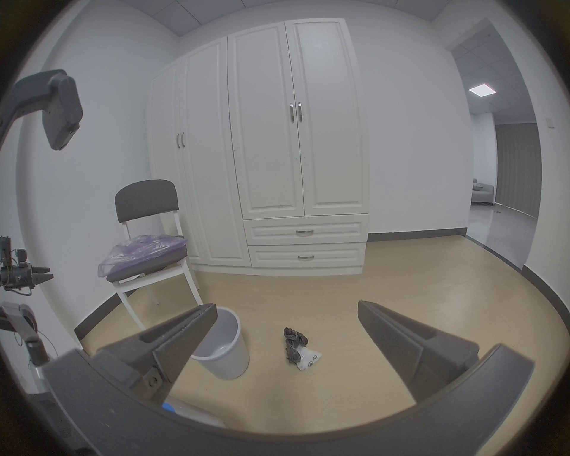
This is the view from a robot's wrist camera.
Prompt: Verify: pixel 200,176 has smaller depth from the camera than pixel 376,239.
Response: Yes.

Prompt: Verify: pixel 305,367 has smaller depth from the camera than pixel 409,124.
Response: Yes.

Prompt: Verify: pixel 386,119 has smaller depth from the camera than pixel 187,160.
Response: No.

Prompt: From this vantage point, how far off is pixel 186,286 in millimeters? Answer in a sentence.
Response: From the look of it, pixel 186,286 is 1022 millimeters from the camera.

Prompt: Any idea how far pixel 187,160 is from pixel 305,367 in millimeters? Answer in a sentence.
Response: The distance from pixel 187,160 to pixel 305,367 is 1319 millimeters.

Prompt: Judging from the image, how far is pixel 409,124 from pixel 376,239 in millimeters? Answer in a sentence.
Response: Measured in 3D, the distance from pixel 409,124 to pixel 376,239 is 1197 millimeters.

